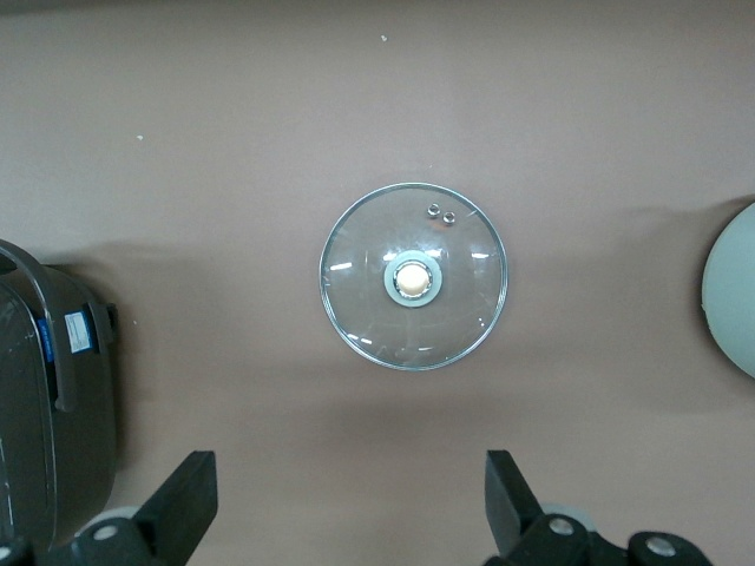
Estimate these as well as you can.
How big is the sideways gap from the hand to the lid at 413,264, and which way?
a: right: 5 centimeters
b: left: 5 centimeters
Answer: a
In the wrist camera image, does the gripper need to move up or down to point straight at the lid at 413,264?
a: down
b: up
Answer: b
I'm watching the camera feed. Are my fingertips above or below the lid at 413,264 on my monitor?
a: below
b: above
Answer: a
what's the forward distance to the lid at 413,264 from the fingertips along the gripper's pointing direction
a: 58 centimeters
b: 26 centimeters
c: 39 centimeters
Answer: c
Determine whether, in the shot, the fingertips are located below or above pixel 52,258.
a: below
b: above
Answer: a
